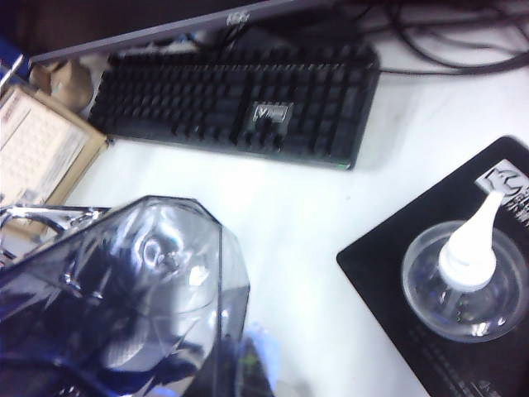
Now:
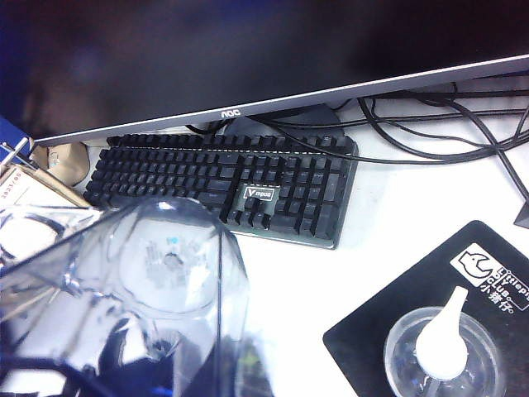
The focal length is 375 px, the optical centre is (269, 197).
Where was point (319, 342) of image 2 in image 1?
[332, 262]
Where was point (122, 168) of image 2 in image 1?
[126, 90]
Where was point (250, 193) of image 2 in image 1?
[262, 112]
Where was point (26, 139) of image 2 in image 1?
[23, 56]
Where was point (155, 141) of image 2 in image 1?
[158, 60]
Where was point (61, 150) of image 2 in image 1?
[62, 75]
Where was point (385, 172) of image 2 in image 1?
[409, 86]
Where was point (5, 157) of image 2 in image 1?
[3, 76]
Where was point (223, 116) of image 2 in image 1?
[230, 19]
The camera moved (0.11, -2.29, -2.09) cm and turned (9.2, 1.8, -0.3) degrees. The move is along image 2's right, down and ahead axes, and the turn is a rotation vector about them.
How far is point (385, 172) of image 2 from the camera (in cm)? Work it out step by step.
Match in image 1: (409, 86)
Lens distortion: small
Without the rotation = (409, 86) rotated by (-9.2, -1.8, 0.3) degrees = (392, 151)
Disparity in y = 151 - 172 = -21 px
Pixels from centre = 151 - 197 = -46 px
Depth = (focal length * move down - pixels from centre * move ahead) / disparity = (375 * (-2.29) - (-46) * (-2.09)) / (-21) = (-858.75 - 96.14) / (-21) = -954.89 / (-21) = 45.5 cm
